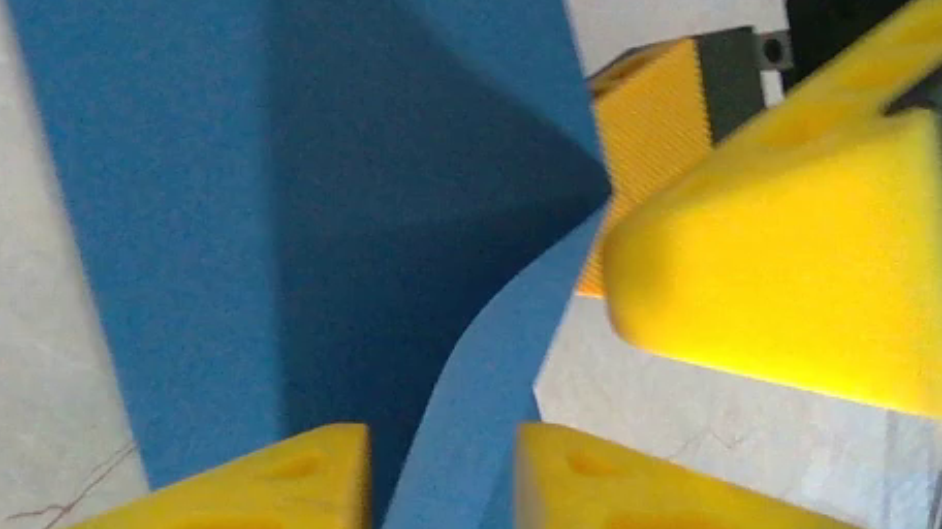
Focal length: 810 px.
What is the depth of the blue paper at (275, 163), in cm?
13.4
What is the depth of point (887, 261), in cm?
8.5
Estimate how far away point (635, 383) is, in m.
0.23
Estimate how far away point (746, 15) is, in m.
0.34
